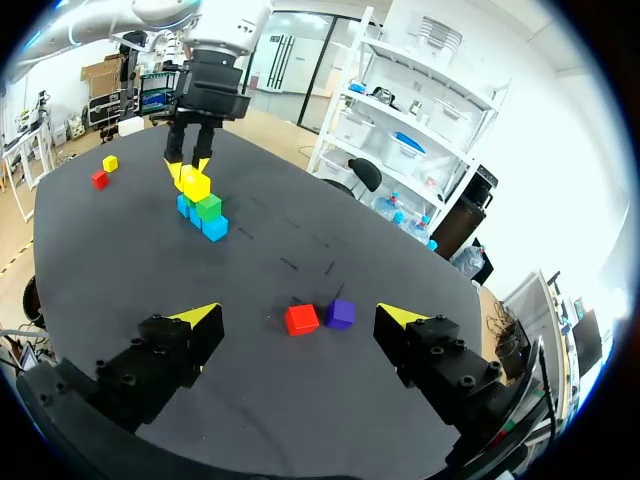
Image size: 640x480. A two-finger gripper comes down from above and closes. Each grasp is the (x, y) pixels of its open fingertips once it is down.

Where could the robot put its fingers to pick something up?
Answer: [[275, 326], [320, 319]]

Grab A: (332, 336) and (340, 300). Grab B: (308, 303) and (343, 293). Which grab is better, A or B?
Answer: A

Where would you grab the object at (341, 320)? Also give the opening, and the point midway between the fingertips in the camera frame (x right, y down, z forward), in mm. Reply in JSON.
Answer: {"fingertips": [[331, 295], [332, 340]], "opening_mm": 70, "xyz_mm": [36, 116, 274]}

